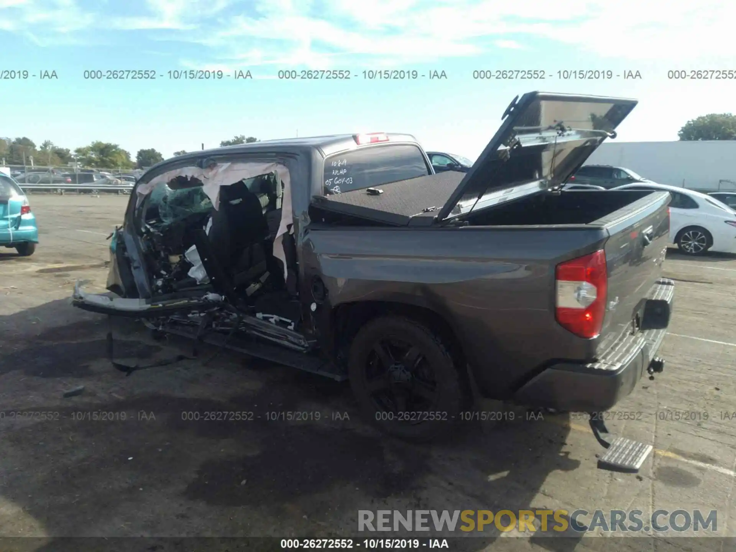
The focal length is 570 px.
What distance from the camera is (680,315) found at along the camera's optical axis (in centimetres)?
679

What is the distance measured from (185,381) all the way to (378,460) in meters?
2.02

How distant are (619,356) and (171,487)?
2574 millimetres

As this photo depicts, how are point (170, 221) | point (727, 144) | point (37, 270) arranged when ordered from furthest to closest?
1. point (727, 144)
2. point (37, 270)
3. point (170, 221)

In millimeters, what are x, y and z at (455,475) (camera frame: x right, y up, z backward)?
(509, -1162, -3348)

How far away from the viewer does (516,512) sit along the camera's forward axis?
119 inches

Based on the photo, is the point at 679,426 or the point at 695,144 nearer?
the point at 679,426

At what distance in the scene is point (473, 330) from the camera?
3.15 meters

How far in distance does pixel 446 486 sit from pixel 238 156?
277 centimetres

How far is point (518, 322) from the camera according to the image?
297 cm

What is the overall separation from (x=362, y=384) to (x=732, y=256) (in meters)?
10.9

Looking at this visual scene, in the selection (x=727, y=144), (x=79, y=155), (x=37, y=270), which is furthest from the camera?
(x=79, y=155)

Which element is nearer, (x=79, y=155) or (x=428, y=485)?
(x=428, y=485)

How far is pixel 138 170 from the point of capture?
43.5 metres

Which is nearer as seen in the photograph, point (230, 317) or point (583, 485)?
point (583, 485)

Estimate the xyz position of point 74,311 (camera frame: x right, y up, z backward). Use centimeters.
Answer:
(-347, -41, -678)

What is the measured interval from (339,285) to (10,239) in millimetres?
8590

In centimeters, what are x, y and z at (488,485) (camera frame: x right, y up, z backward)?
(69, -119, -325)

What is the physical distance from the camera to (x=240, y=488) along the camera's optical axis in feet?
10.5

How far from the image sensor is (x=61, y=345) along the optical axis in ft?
18.2

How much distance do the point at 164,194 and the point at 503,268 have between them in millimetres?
3896

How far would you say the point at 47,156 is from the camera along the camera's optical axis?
48500 mm

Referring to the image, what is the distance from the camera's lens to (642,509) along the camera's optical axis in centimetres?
303
